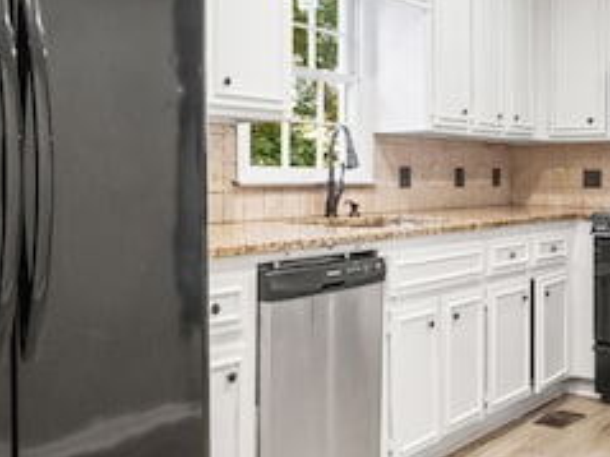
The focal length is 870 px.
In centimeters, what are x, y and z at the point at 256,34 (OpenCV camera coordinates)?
(-16, -66, 291)

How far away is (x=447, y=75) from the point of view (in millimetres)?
4061

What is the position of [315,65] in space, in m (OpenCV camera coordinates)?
(0.05, -0.74, 3.90)

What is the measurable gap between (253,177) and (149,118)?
1666mm

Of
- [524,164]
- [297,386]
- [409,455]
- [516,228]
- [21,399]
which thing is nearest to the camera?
[21,399]

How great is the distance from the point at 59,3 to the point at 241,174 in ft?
5.86

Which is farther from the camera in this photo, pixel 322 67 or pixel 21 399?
pixel 322 67

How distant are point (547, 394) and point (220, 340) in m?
2.51

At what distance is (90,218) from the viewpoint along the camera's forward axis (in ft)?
5.67

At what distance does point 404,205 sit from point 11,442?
299 cm

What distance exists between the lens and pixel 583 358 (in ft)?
14.7

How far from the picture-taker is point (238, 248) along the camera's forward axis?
2407 millimetres

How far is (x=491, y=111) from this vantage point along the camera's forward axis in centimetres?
442

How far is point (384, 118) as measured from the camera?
4.10 metres

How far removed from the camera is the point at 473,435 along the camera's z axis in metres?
3.79

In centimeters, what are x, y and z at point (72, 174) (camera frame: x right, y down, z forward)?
(-45, -11, 169)

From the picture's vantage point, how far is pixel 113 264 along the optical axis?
1.78m

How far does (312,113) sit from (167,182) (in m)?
2.13

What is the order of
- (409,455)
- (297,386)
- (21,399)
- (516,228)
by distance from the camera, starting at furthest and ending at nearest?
(516,228) > (409,455) > (297,386) > (21,399)

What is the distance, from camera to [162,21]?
6.13 feet

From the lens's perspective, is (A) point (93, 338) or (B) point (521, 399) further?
(B) point (521, 399)

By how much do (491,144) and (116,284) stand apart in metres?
3.73
